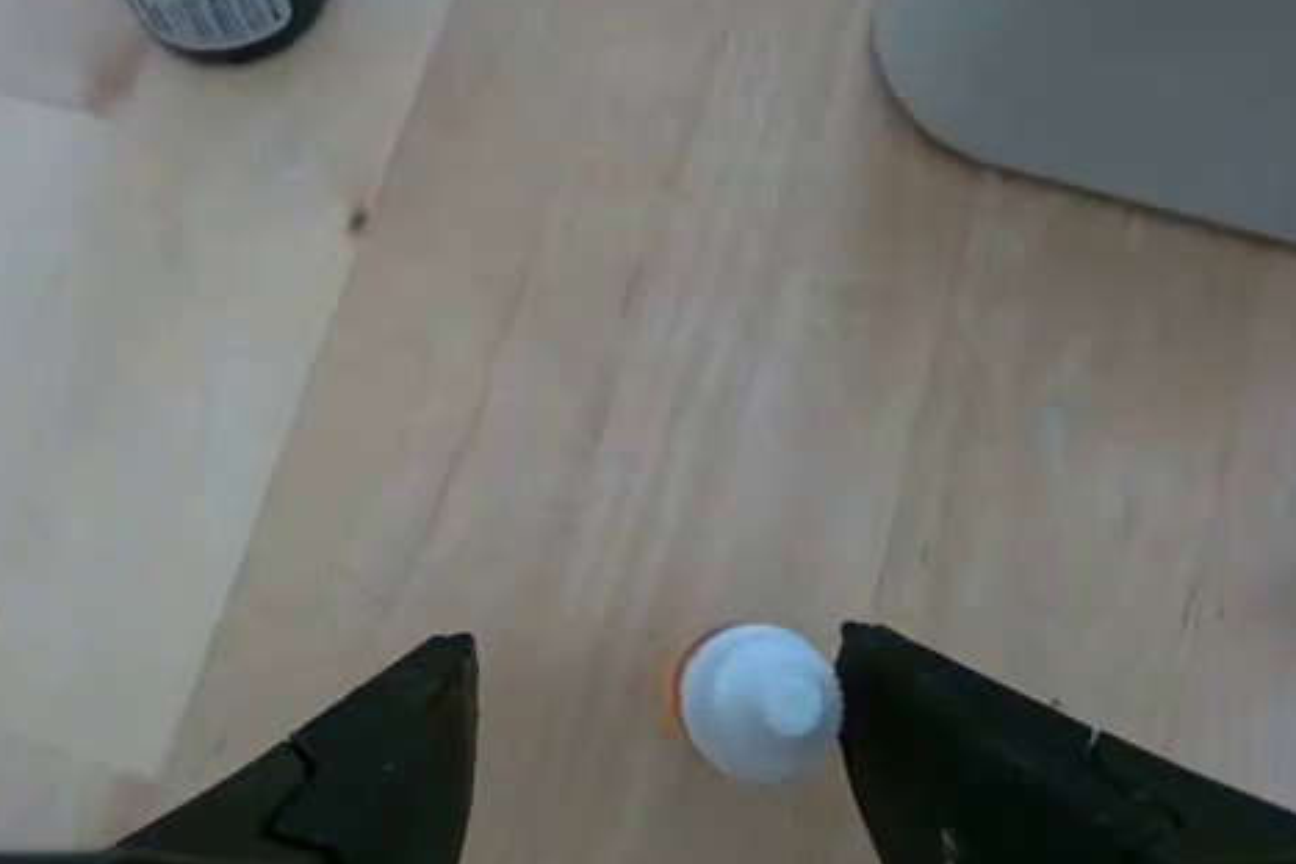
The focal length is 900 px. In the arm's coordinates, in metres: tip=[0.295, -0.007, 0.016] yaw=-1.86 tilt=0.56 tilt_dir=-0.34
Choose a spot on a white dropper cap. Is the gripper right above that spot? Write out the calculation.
White dropper cap: at (760, 693)
Going straight down, the gripper lands at: (631, 656)
Offset right in the image ≈ 0.011 m
Offset up in the image ≈ -0.005 m
Image right, in the arm's axes = (cos(yaw), sin(yaw)) = (cos(-1.86), sin(-1.86)) = (-0.285, -0.958)
Image up, in the arm's axes = (-sin(yaw), cos(yaw)) = (0.958, -0.285)
Move = offset right · image right + offset up · image up = 0.011 · (-0.285, -0.958) + (-0.005) · (0.958, -0.285) = (-0.008, -0.009) m
New position = tip + move = (0.295, -0.007) + (-0.008, -0.009) = (0.287, -0.016) m
Distance to move = √((-0.008)² + (-0.009)²) = 0.012 m
Lined up (within 0.02 m)? 0.012 < 0.02, so yes
